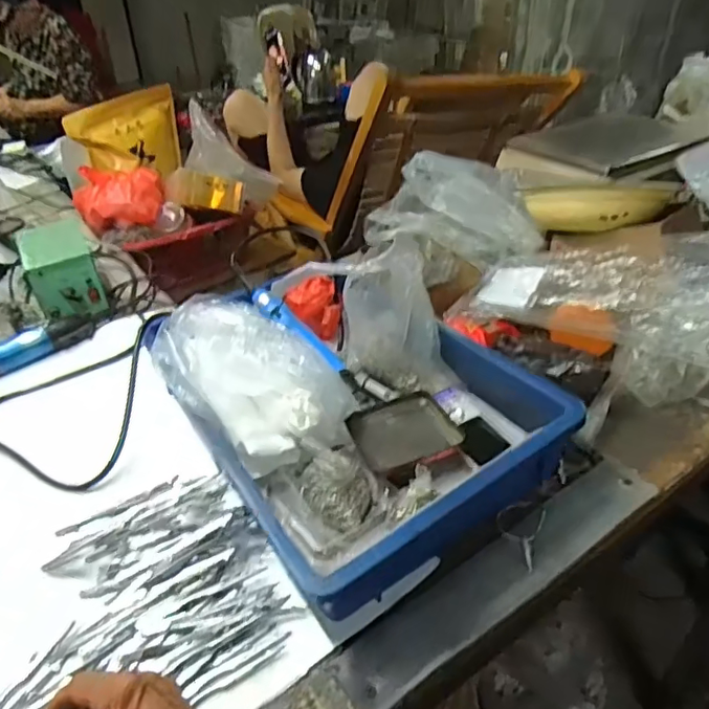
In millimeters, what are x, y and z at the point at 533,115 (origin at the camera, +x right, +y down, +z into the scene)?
(433, -580, 1448)

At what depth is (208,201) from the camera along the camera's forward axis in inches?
43.88

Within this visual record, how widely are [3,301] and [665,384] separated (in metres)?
0.982

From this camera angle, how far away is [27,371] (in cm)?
79.9

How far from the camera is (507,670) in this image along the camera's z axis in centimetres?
104.8

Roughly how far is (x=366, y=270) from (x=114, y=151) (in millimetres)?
840

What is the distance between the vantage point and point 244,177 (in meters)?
1.156

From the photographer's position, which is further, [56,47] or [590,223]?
[56,47]

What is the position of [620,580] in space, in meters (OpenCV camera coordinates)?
(0.492, 0.419, 1.135)

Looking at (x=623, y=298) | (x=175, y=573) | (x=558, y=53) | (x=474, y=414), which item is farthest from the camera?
(x=558, y=53)

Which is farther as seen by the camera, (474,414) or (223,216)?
(223,216)

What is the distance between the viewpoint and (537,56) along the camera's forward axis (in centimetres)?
158.5

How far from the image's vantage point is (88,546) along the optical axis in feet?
1.766

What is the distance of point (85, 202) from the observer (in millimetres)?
1109

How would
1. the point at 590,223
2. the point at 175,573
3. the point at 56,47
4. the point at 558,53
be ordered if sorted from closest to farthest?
1. the point at 175,573
2. the point at 590,223
3. the point at 558,53
4. the point at 56,47

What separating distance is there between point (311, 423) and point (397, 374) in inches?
6.12

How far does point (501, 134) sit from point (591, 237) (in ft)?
2.475

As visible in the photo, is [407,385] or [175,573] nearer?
[175,573]

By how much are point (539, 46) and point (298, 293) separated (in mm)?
1224

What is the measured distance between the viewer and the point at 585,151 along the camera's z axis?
3.997 ft

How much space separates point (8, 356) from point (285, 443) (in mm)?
462

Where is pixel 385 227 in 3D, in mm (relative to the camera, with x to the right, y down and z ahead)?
(56, -231, 1076)

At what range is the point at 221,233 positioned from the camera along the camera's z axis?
3.987 feet
